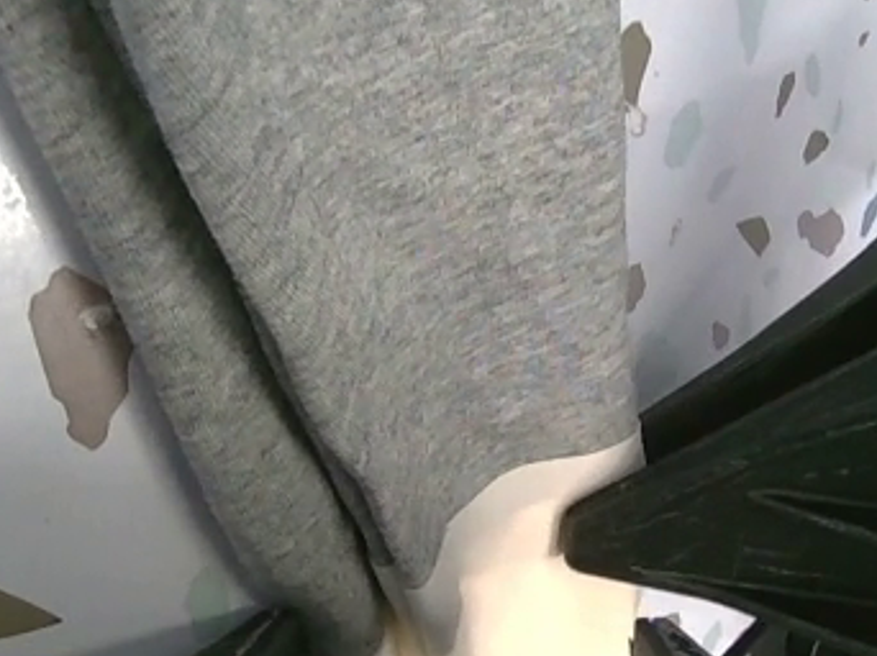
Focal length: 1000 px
The remaining forward travel before the fingers are even with the grey cloth at (362, 39) is 3.9 centimetres.
Taken left-right from the claw, the grey cloth at (362, 39) is located 1.0 centimetres left.
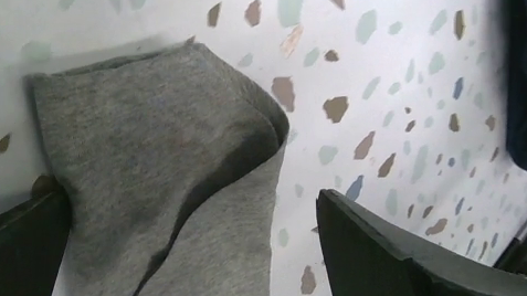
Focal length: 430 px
The remaining forward travel before the fingers are even with the grey cloth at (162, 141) is 2.3 centimetres.
Taken left-right from the claw, the grey cloth is located 1.1 centimetres left.
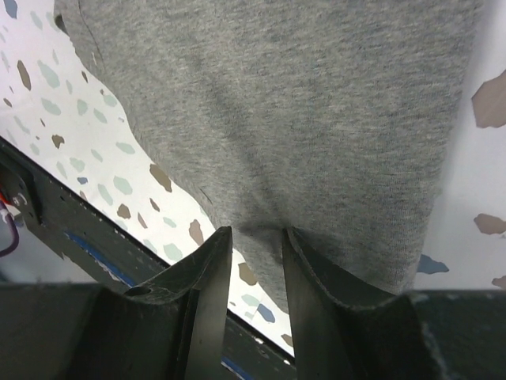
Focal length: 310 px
The remaining forward travel before the fingers are even with the grey cloth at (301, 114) is 1.6 centimetres.
Taken left-right from the claw, the grey cloth is located 1.7 centimetres right.
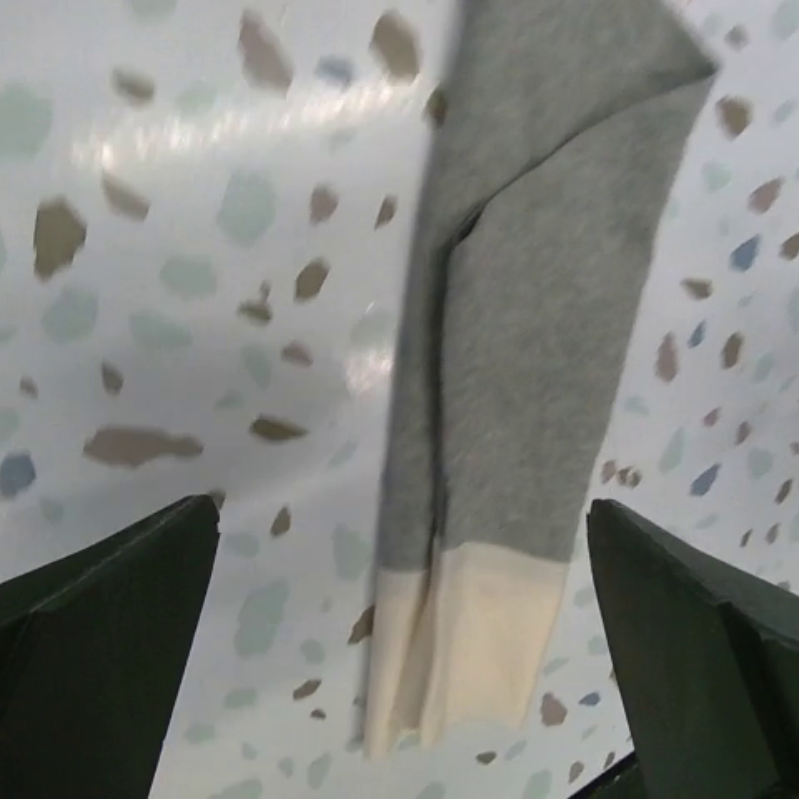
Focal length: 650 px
The remaining forward travel before the fingers are even with the grey cloth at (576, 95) is 15.0 centimetres.
Taken left-right from the claw, the grey cloth is located 5.8 centimetres right.
